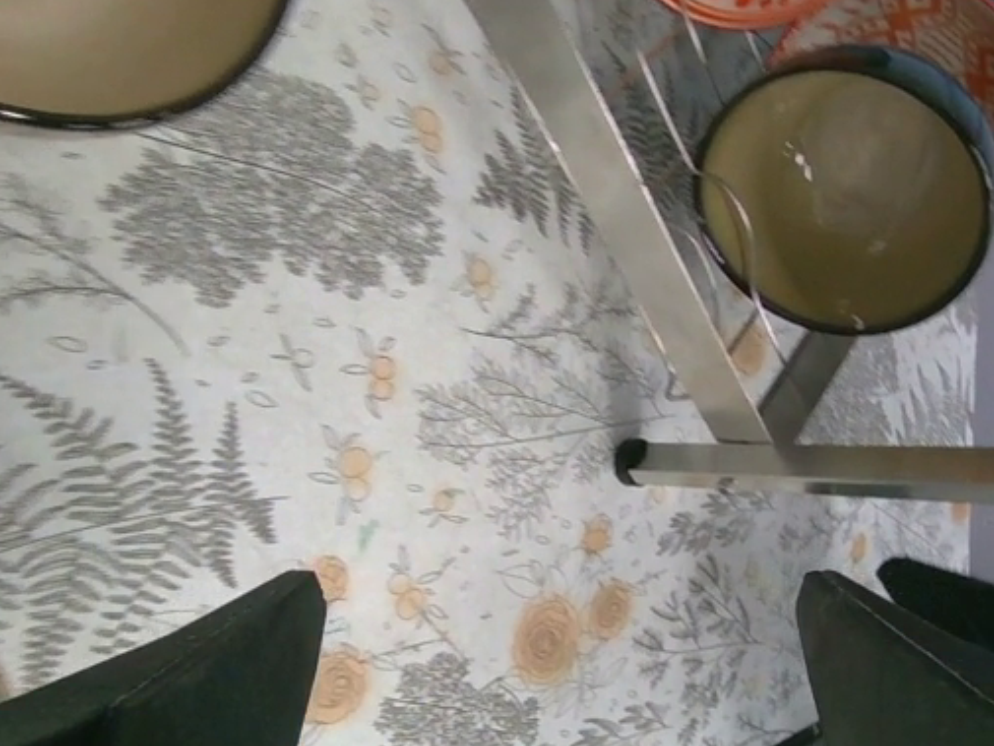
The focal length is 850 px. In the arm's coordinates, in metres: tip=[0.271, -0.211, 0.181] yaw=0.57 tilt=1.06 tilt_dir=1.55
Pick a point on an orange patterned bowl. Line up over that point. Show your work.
Orange patterned bowl: pixel (975, 48)
Where the gripper would land: (193, 504)
Gap right in the picture ≈ 0.272 m
Gap up in the picture ≈ 0.184 m
Picture right, in the arm's axes = (cos(yaw), sin(yaw)) = (cos(0.57), sin(0.57)) = (0.842, 0.540)
Picture up, in the arm's axes = (-sin(yaw), cos(yaw)) = (-0.540, 0.842)
Move = gap right × picture right + gap up × picture up = 0.272 × (0.842, 0.540) + 0.184 × (-0.540, 0.842) = (0.130, 0.302) m
New position = tip + move = (0.271, -0.211) + (0.130, 0.302) = (0.401, 0.091) m
Length of the move = √(0.130² + 0.302²) = 0.329 m
Already lined up (within 0.02 m)? 0.329 ≥ 0.02, so no
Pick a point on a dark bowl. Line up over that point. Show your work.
Dark bowl: pixel (847, 286)
Where the gripper would land: (193, 504)
Gap right in the picture ≈ 0.254 m
Gap up in the picture ≈ 0.088 m
Picture right, in the arm's axes = (cos(yaw), sin(yaw)) = (cos(0.57), sin(0.57)) = (0.842, 0.540)
Picture up, in the arm's axes = (-sin(yaw), cos(yaw)) = (-0.540, 0.842)
Move = gap right × picture right + gap up × picture up = 0.254 × (0.842, 0.540) + 0.088 × (-0.540, 0.842) = (0.166, 0.211) m
New position = tip + move = (0.271, -0.211) + (0.166, 0.211) = (0.437, 0.000) m
Length of the move = √(0.166² + 0.211²) = 0.268 m
Already lined up (within 0.02 m)? 0.268 ≥ 0.02, so no
